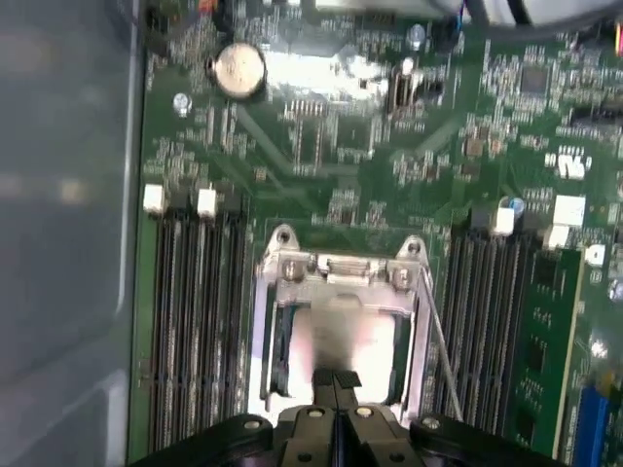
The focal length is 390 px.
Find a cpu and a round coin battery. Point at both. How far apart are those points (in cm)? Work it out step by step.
Cpu: at (346, 336), depth ≈ 16.3 cm
Round coin battery: at (238, 70), depth ≈ 15.6 cm
Difference across the image ≈ 11.8 cm
Depth difference = 16.3 - 15.6 = 0.7 cm
Distance = sqrt(difference across the image^2 + depth difference^2) = sqrt(11.8^2 + 0.7^2) = 11.8 cm
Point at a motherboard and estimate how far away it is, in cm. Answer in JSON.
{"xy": [321, 146], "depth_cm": 16.5}
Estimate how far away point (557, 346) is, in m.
0.143
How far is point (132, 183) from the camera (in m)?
0.161
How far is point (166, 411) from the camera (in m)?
0.171
